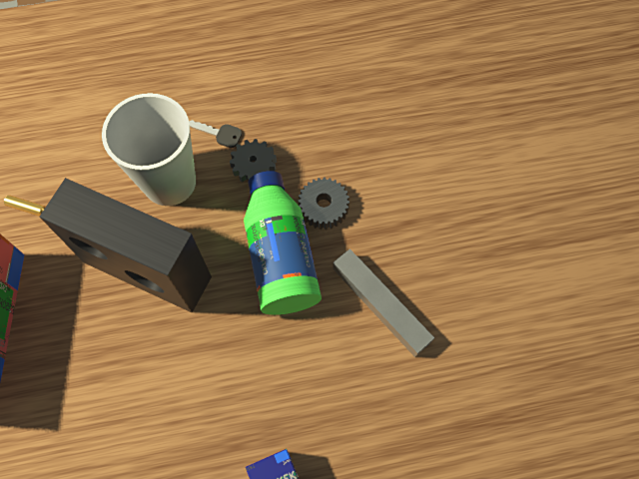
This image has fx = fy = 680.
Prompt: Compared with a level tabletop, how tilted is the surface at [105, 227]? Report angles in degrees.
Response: 0

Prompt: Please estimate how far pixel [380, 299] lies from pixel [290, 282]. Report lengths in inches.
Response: 3

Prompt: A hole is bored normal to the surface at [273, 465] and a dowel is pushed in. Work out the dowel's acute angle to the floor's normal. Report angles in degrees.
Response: 0

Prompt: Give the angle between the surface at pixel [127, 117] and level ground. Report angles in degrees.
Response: 83

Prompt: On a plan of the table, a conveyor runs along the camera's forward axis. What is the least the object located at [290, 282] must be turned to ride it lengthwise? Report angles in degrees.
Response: 13

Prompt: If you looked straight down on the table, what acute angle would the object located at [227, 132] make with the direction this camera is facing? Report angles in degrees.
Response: 69

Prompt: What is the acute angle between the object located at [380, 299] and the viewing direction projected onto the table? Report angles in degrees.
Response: 41

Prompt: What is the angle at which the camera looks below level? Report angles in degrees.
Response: 69

